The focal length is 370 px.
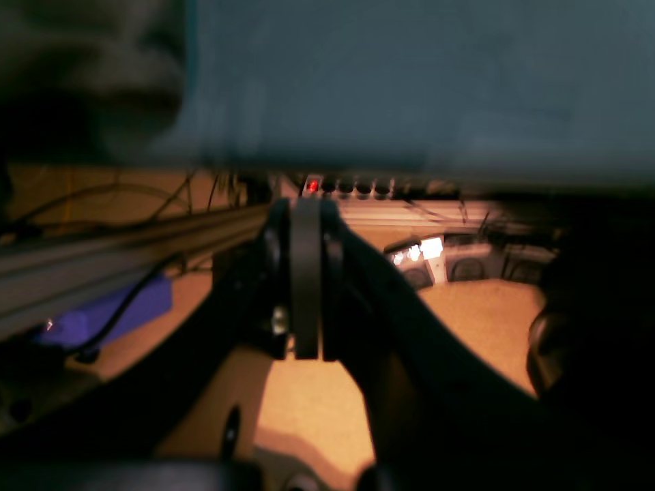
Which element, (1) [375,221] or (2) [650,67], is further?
(1) [375,221]

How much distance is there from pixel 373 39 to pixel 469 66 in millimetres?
41

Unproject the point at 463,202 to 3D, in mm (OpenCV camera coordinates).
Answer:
(292, -92, 817)

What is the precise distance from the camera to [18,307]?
0.237 m

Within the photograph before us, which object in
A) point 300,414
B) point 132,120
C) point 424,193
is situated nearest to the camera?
point 132,120

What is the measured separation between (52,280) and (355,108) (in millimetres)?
246

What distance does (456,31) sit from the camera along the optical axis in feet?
0.504

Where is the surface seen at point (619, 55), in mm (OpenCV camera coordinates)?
(112, -73, 147)

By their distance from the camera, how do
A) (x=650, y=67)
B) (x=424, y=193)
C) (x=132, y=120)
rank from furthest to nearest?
(x=424, y=193) > (x=132, y=120) > (x=650, y=67)

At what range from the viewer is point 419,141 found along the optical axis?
0.539ft

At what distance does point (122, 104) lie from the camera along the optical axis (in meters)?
0.181

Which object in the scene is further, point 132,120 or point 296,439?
point 296,439

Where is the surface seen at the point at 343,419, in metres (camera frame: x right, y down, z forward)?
(0.043, 0.481, 1.036)

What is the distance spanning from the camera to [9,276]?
234 mm

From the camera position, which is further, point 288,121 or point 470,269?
point 470,269

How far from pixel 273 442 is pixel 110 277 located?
0.954 meters

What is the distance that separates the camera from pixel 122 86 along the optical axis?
6.97 inches

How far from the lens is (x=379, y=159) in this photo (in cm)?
16.9

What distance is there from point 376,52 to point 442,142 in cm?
4.7

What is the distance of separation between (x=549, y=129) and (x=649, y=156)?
0.134 ft

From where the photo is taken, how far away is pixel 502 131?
158 millimetres

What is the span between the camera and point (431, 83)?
15.9 centimetres

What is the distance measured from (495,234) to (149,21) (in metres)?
0.801
